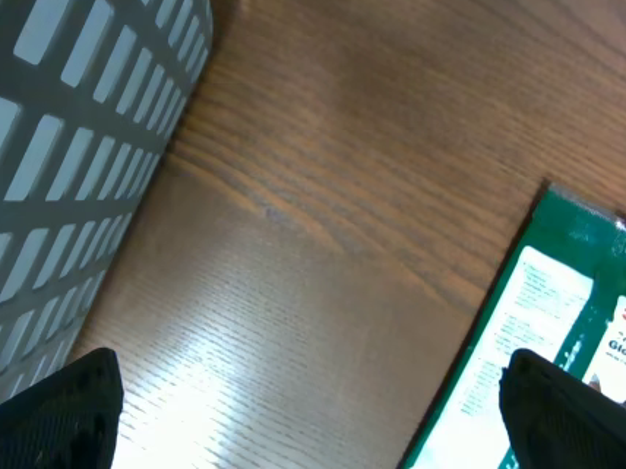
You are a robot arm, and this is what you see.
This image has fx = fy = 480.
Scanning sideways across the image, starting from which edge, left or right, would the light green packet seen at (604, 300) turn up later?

Left

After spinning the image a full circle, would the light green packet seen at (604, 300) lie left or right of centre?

Right

